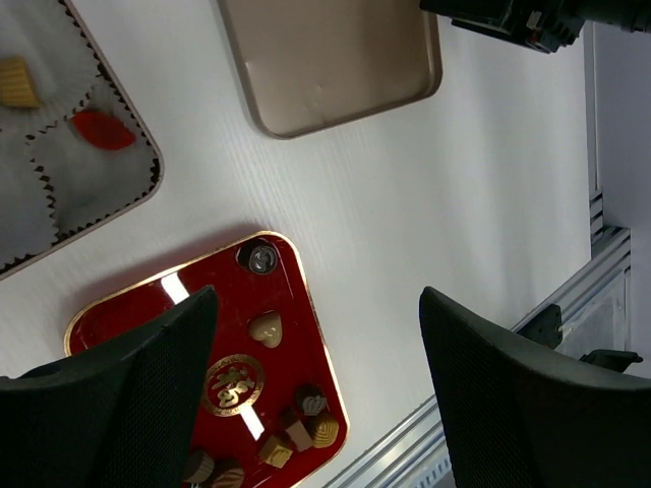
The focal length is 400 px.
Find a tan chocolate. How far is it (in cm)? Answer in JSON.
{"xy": [15, 81], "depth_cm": 19.9}
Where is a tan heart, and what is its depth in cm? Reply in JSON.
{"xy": [265, 327], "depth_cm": 32.2}
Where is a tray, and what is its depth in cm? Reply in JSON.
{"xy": [153, 305], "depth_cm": 28.1}
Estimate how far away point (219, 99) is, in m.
0.28
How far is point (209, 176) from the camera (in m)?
0.28
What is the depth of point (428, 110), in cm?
37.8
